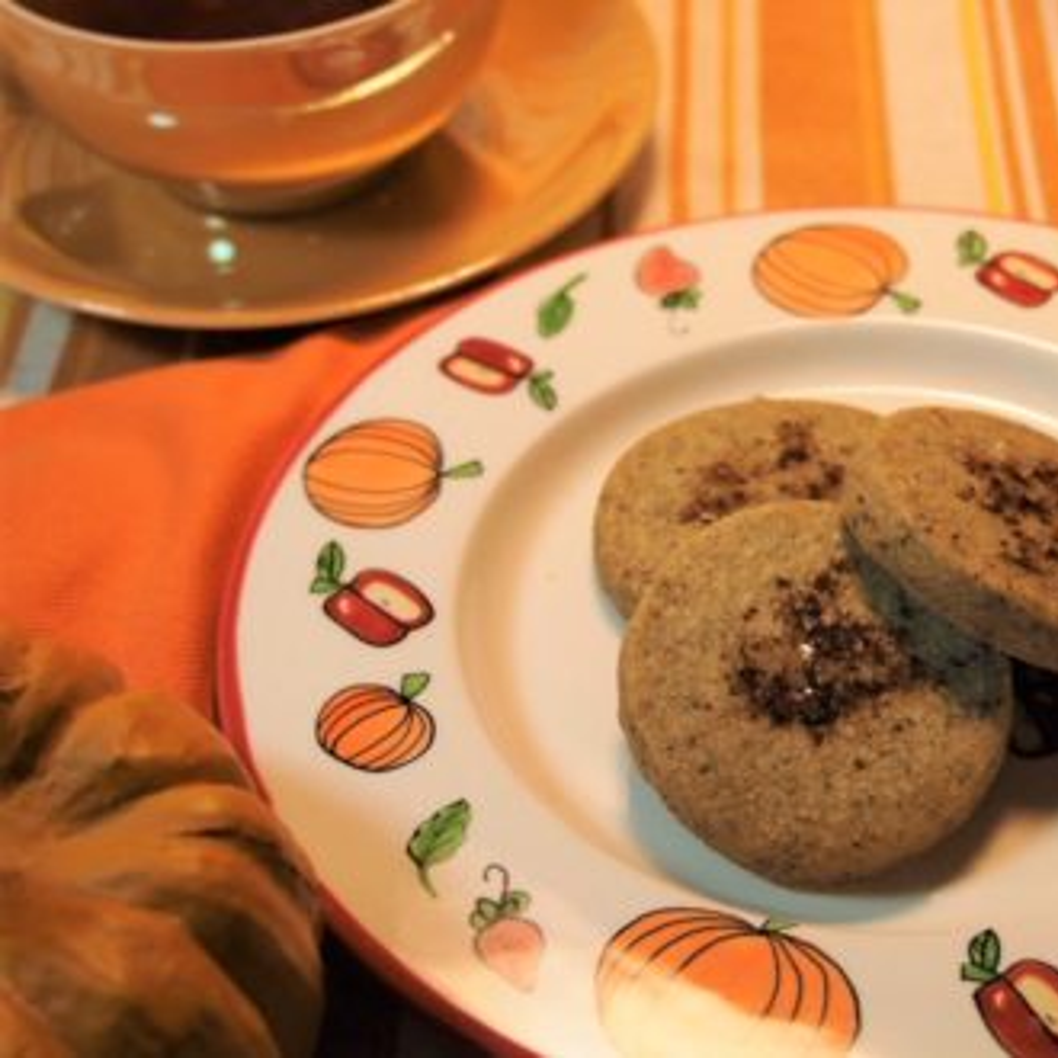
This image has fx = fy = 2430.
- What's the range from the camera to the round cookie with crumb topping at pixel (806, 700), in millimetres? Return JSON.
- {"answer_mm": 377}
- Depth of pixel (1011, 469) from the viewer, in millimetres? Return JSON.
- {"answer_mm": 399}
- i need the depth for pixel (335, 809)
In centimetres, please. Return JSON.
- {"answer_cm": 36.3}
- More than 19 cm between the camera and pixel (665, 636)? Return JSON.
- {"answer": true}
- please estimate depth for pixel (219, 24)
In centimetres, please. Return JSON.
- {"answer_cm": 48.4}
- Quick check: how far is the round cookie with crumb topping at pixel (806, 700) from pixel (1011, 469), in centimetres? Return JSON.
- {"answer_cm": 5.4}
